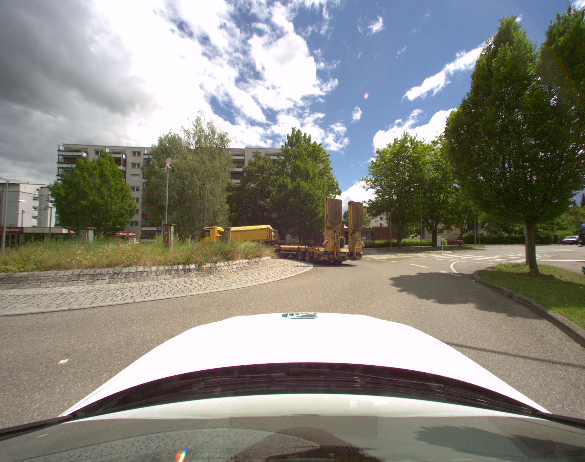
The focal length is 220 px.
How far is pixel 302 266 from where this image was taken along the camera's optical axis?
34.1 ft

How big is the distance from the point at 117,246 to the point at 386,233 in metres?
43.4

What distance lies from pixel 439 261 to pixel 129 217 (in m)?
28.6

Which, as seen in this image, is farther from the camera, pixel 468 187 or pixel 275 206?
pixel 275 206

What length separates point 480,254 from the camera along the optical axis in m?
19.9

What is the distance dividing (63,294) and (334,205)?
1007cm

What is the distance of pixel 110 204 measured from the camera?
68.2 feet

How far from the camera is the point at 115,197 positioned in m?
21.4

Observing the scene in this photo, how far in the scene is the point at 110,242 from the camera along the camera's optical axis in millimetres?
7286

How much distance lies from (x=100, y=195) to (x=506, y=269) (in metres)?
30.3

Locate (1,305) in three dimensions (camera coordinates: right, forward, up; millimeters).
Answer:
(-5940, 4405, -1503)

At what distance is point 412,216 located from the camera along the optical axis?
29.3 meters

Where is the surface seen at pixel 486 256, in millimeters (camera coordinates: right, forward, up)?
(15305, 17627, -2145)

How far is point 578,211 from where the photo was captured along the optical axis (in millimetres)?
55536

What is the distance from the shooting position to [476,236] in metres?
48.0

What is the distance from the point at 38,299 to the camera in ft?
15.5

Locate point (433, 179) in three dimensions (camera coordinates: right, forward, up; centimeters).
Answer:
(1695, 2706, 609)

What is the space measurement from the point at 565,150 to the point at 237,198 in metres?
26.3

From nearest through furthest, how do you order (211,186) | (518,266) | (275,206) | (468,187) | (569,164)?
(569,164) → (468,187) → (518,266) → (275,206) → (211,186)

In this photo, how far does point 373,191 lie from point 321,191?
12264mm

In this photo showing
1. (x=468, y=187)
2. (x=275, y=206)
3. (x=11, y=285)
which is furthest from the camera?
(x=275, y=206)

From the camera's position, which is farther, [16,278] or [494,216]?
[494,216]
